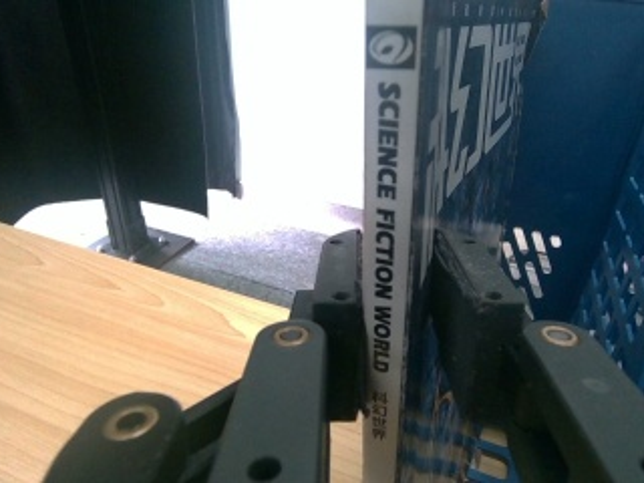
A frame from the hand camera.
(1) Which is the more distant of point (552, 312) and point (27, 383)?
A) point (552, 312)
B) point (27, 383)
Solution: B
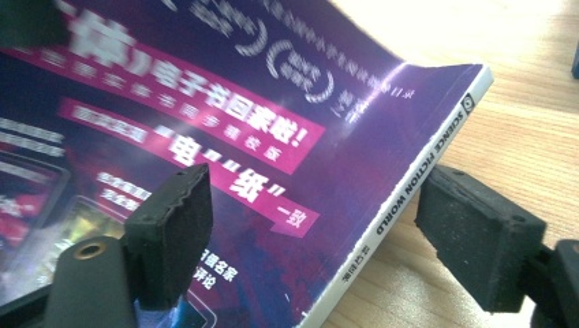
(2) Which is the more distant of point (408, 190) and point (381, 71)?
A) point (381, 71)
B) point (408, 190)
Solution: A
